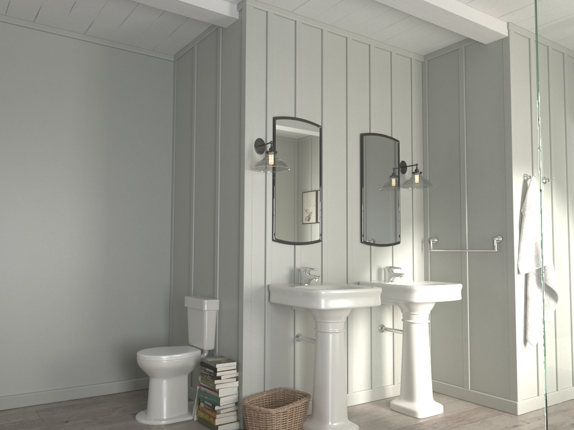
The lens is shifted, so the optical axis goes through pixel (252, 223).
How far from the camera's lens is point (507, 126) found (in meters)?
3.56

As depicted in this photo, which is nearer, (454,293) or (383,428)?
(383,428)

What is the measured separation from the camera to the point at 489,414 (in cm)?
344

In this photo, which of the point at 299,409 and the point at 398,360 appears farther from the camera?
the point at 398,360

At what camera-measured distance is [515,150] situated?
3547 mm

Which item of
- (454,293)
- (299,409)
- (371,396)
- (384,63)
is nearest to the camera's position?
(299,409)

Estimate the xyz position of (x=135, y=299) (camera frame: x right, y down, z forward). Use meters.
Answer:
(-0.93, 0.61, 3.97)

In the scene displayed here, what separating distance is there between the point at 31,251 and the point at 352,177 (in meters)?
2.40

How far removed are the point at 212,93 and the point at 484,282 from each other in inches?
96.2

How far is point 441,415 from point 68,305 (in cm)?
278

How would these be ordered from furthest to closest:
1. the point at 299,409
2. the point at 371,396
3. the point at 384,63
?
the point at 384,63 → the point at 371,396 → the point at 299,409

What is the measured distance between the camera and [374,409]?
3529mm

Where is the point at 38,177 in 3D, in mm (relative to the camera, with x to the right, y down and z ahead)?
(-1560, -334, 3623)

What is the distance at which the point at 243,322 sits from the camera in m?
3.13

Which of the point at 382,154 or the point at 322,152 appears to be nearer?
the point at 322,152

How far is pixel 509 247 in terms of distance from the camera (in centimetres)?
351

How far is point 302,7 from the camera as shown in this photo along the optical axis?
338 centimetres

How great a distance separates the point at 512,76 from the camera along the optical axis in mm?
3566

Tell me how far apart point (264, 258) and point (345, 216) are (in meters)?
0.78

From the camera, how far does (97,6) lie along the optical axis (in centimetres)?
340

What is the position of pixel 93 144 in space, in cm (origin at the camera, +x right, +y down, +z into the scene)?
(-123, -61, 385)

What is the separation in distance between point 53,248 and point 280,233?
1695 mm

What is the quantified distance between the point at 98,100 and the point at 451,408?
11.5 ft
